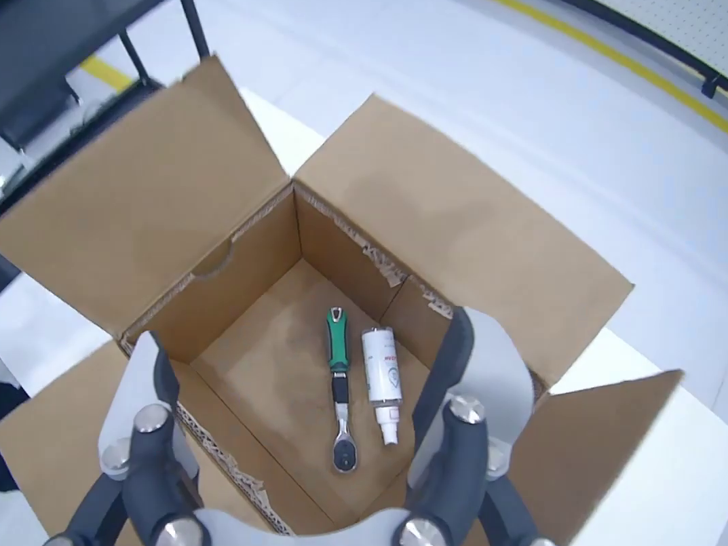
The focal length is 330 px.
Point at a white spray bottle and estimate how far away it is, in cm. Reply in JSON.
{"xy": [382, 374], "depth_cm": 38.6}
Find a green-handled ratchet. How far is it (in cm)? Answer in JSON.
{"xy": [338, 388], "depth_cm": 39.9}
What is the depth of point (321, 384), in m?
0.418
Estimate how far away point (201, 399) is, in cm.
35.7
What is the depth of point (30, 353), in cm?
45.4
